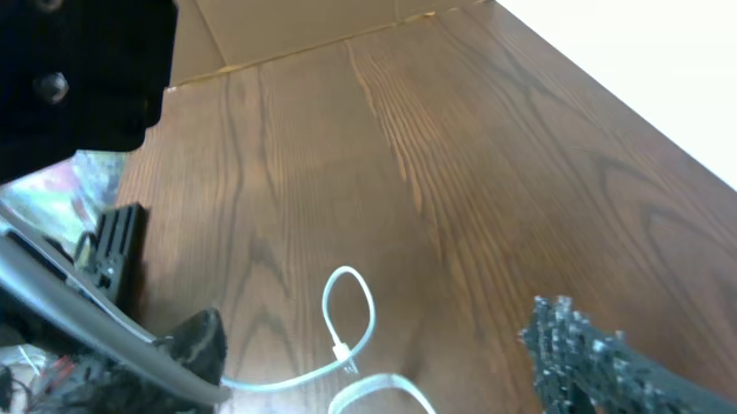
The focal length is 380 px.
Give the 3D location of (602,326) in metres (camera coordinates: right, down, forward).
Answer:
(0.227, 0.116, 0.369)

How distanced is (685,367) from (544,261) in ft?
0.480

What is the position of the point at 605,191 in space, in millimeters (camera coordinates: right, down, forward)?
(291, -20, 466)

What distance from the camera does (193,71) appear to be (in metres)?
0.809

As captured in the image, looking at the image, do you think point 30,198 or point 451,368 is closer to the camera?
point 451,368

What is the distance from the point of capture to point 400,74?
703 mm

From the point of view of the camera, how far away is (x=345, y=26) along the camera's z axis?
813 mm

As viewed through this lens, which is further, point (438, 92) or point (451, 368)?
point (438, 92)

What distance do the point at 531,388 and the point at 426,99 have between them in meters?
0.459

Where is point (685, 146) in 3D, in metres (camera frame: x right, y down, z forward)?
(0.404, -0.077, 0.482)

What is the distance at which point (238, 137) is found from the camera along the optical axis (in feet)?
2.182

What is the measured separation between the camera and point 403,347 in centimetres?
38.9

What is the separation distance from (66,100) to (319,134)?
546 mm

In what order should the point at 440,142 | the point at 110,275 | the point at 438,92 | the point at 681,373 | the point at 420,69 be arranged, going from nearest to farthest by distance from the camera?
the point at 681,373
the point at 110,275
the point at 440,142
the point at 438,92
the point at 420,69

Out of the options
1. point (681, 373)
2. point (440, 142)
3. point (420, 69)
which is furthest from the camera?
point (420, 69)

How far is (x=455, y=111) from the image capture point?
61.0cm

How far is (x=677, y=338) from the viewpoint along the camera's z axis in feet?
1.155

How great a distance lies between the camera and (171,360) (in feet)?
0.229

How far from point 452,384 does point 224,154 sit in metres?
0.497

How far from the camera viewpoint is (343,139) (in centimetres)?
61.2

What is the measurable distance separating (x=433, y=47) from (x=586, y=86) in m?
0.288

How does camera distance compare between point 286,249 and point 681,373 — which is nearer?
point 681,373

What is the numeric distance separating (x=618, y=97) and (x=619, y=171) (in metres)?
0.157
